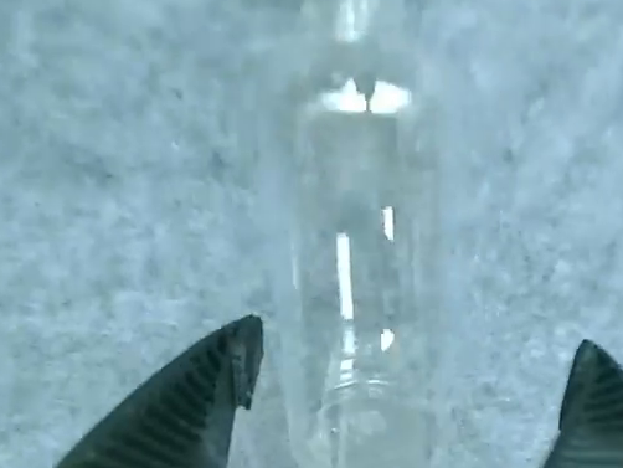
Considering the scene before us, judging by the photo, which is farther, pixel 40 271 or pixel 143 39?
pixel 40 271

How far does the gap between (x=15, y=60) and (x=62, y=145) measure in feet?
0.070

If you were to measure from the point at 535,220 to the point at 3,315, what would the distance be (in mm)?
145

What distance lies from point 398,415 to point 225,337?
75mm

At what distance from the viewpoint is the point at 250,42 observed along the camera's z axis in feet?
0.421

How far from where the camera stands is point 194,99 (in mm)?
133

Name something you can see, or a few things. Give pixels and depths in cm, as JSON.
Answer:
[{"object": "bottle", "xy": [356, 243], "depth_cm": 14.7}]

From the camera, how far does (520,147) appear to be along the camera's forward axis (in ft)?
0.452

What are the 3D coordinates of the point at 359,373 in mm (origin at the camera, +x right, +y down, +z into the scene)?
(14, 40, 162)

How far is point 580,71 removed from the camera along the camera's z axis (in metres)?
0.131

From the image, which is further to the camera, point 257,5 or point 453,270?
point 453,270

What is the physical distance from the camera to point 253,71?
0.429 feet

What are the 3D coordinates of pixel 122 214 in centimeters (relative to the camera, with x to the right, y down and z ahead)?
(-4.8, -0.5, 14.4)

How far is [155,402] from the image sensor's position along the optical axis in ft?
0.318

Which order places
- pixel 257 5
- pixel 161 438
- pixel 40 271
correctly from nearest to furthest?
pixel 161 438
pixel 257 5
pixel 40 271

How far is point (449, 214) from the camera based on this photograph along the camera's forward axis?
14.4cm

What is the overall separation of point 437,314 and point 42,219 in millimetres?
107

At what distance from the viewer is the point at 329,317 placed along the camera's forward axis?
0.155m
